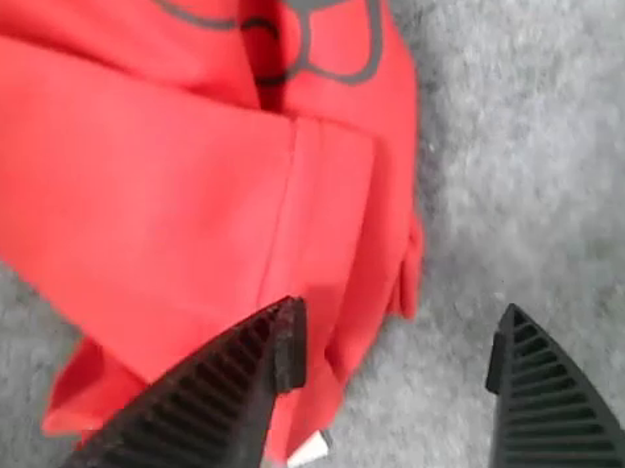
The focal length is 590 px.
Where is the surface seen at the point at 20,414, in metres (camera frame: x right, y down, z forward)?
(-0.087, 0.054, 0.185)

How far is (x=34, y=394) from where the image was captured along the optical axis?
18.3 centimetres

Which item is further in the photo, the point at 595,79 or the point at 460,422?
the point at 460,422

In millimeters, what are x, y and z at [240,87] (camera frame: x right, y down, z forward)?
(-17, -35, 143)

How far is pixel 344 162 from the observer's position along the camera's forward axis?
141 millimetres

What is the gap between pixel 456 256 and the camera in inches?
6.79

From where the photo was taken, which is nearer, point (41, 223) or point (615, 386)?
point (41, 223)

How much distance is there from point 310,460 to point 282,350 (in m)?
0.09

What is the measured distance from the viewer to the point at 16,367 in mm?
181

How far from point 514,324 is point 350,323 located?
49 mm

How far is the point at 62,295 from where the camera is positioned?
155mm

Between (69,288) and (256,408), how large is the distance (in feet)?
0.24

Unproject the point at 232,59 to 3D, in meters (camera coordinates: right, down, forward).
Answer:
(-0.019, -0.041, 0.139)

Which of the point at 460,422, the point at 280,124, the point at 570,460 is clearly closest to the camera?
the point at 570,460

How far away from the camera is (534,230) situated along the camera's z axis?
0.17 m

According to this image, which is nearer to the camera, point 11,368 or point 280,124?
point 280,124

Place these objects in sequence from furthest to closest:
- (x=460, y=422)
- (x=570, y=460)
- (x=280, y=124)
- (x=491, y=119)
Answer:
(x=460, y=422)
(x=491, y=119)
(x=280, y=124)
(x=570, y=460)

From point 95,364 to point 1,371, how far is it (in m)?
0.03

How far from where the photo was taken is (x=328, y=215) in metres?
0.14

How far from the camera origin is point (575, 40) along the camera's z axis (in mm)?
158

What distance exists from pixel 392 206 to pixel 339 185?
0.052ft

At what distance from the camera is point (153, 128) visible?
0.463ft

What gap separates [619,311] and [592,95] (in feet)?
0.21
